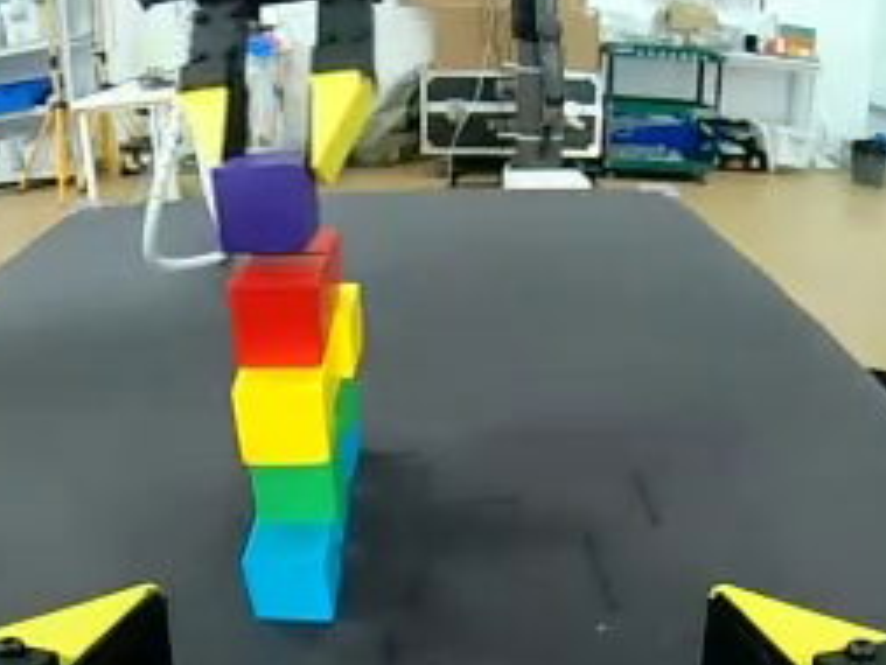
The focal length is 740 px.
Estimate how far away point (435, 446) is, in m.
0.363
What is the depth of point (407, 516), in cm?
31.4
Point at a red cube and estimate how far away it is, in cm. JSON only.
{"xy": [281, 295], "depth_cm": 23.5}
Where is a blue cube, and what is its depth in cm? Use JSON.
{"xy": [288, 558], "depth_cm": 24.7}
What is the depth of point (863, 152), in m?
4.249
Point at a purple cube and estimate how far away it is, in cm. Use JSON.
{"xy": [267, 190], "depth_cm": 23.5}
